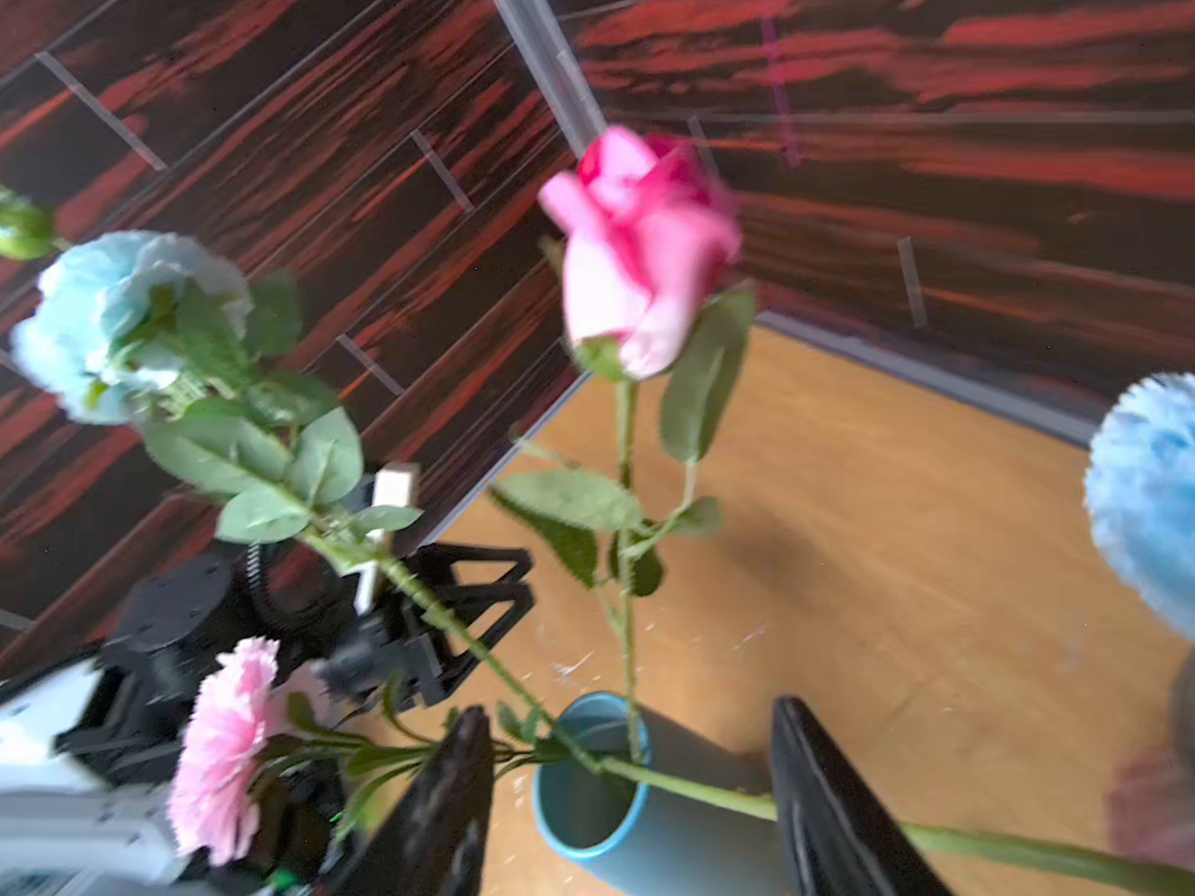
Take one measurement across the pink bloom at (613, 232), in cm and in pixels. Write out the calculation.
Actual size: about 4.8 cm
Edge pixels: (543, 187), (710, 293)
Size in pixels = sqrt((710 - 543)^2 + (293 - 187)^2) = 198 px
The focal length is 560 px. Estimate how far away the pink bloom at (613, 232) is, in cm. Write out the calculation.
Depth = focal length * actual size / size in pixels = 560 * 4.8 / 198 = 13.6 cm
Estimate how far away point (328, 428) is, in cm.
25.0
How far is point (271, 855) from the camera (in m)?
0.503
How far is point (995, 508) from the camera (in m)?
0.469
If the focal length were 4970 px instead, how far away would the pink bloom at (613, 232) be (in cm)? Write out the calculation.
Depth = focal length * actual size / size in pixels = 4970 * 4.8 / 198 = 120.5 cm
